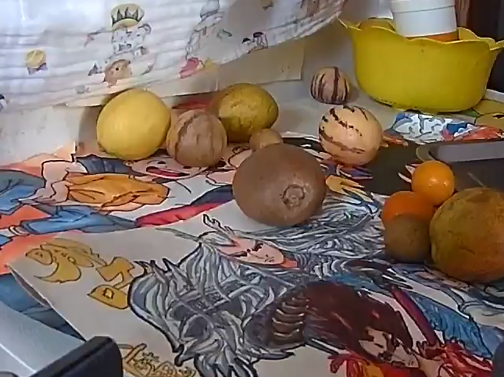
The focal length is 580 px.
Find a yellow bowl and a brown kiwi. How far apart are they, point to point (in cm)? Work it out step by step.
Yellow bowl: at (421, 74), depth ≈ 65.7 cm
Brown kiwi: at (278, 183), depth ≈ 34.0 cm
Offset across the image ≈ 20.4 cm
Depth offset = 65.7 − 34.0 = 31.7 cm
Distance = √(offset across the image² + depth offset²) = √(20.4² + 31.7²) = 37.7 cm
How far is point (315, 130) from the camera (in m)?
0.589
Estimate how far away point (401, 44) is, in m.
0.640
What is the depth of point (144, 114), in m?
0.434
